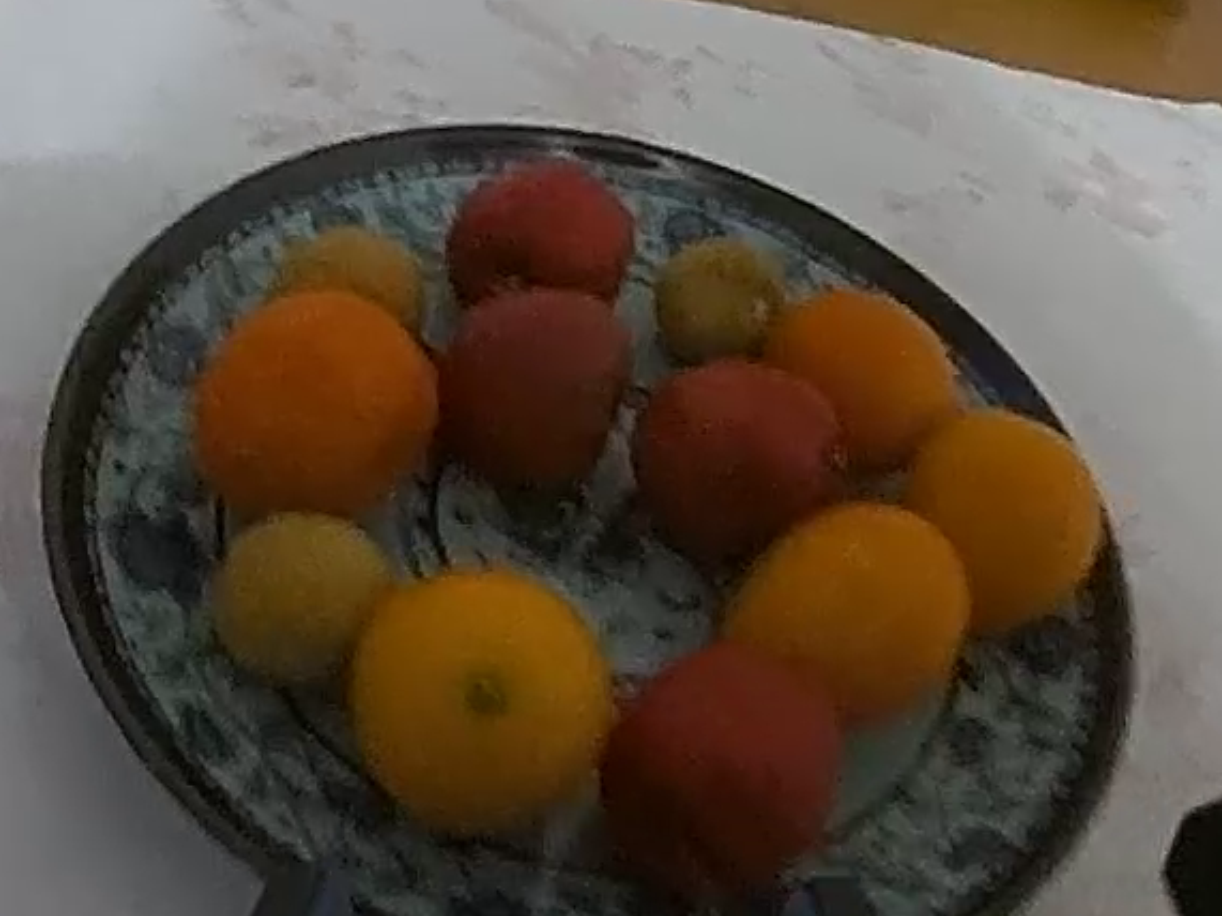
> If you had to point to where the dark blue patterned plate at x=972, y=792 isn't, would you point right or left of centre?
left
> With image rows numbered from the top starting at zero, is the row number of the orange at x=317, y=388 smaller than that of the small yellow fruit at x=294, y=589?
yes
